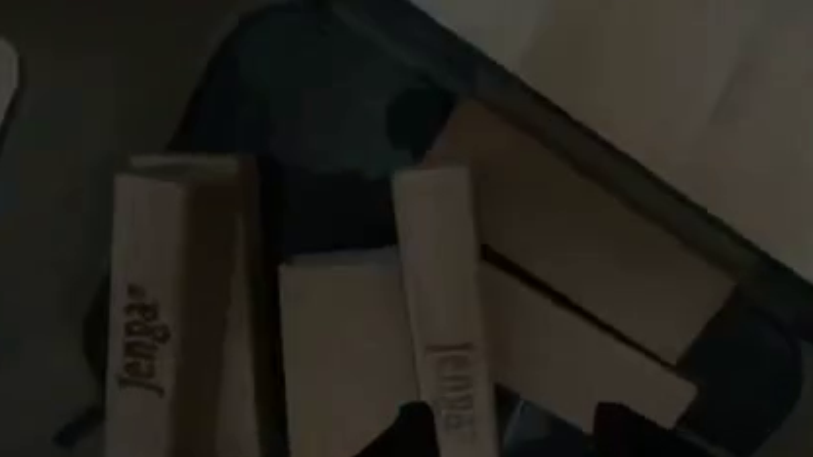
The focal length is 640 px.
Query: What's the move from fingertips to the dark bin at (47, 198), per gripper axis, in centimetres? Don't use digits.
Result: twelve centimetres to the left; three centimetres up; seven centimetres forward
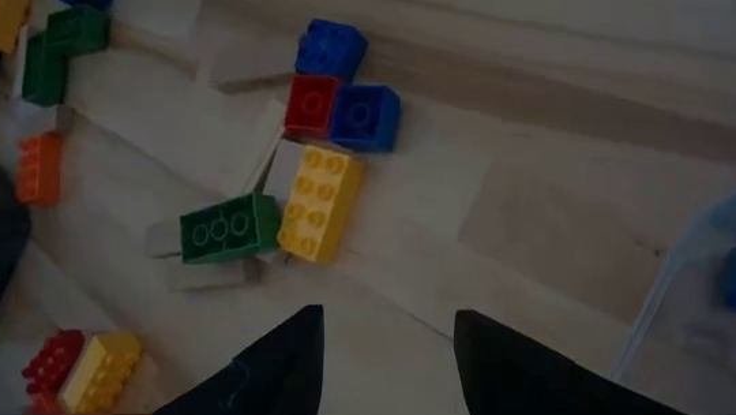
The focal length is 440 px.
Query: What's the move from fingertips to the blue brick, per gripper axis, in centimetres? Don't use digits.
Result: zero centimetres to the left; four centimetres up; sixteen centimetres forward
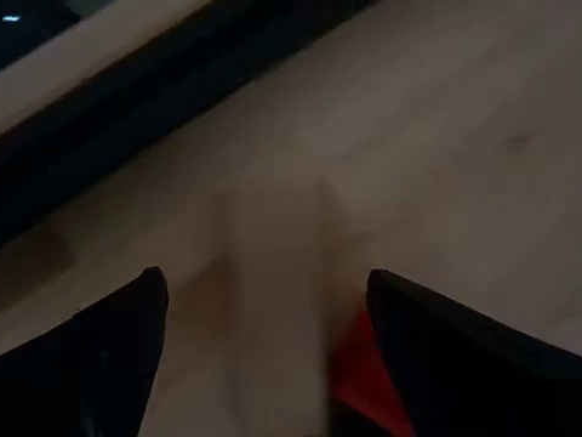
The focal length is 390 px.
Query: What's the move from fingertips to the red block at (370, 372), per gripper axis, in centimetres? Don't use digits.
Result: three centimetres to the right; three centimetres down; zero centimetres forward
